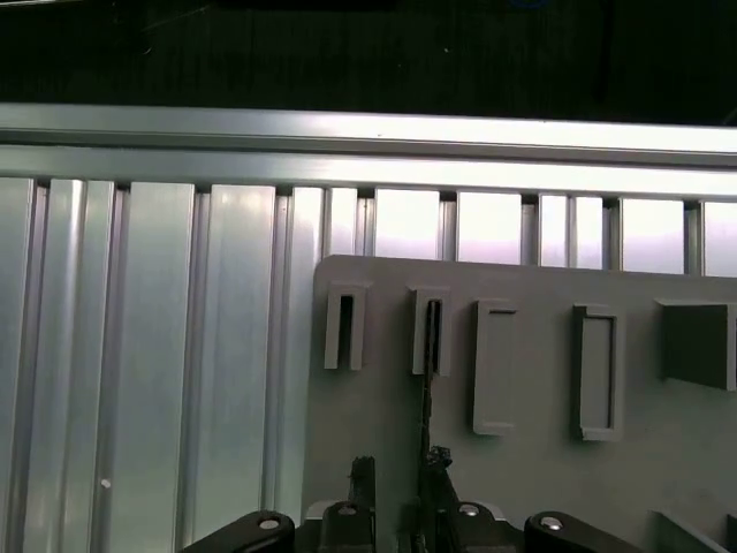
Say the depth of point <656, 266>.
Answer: I'd say 0.216m.
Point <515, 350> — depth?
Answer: Point <515, 350> sits about 0.208m away.
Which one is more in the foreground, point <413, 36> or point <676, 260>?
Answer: It's point <676, 260>.
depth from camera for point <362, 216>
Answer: It's roughly 0.220m from the lens.
